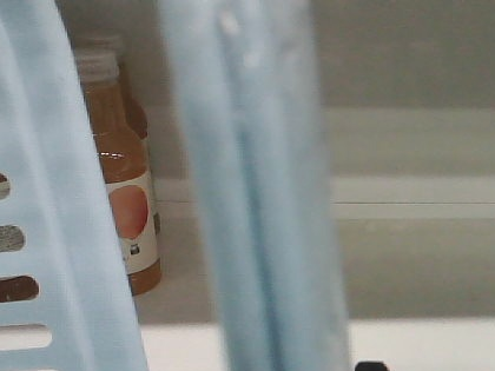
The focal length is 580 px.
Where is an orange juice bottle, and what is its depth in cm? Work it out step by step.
Position in the image: (123, 161)
Edge pixels: (95, 48), (153, 286)
Size in pixels = sqrt((153 - 95)^2 + (286 - 48)^2) = 245 px
Real size: about 20.2 cm
Distance from the camera = focal length * real size / size in pixels = 580 * 20.2 / 245 = 47.8 cm
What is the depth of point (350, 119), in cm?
60.5
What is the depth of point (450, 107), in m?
0.61
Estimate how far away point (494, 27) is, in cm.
57.3
